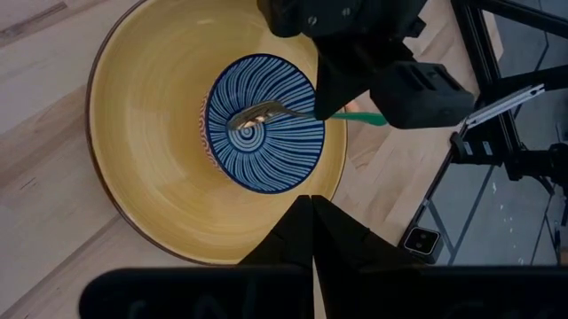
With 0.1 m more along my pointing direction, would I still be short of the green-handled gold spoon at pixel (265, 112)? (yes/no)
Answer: Yes
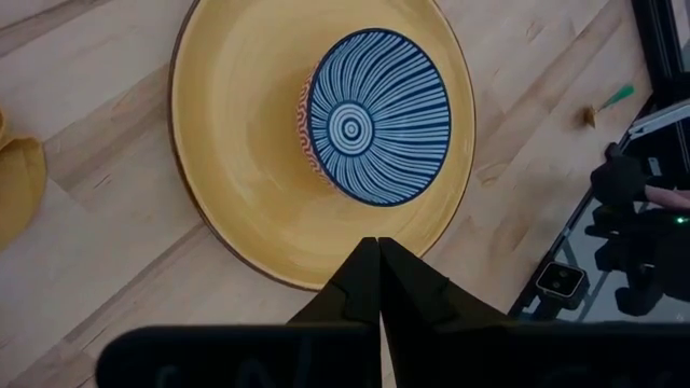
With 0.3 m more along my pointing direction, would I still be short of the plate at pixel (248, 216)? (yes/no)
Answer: No
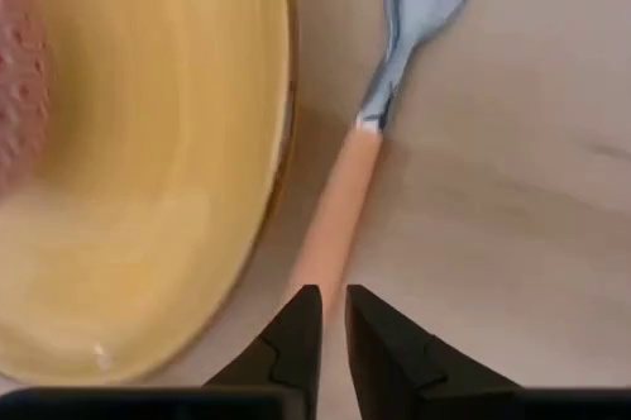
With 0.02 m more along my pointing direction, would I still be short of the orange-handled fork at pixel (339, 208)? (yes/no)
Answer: Yes
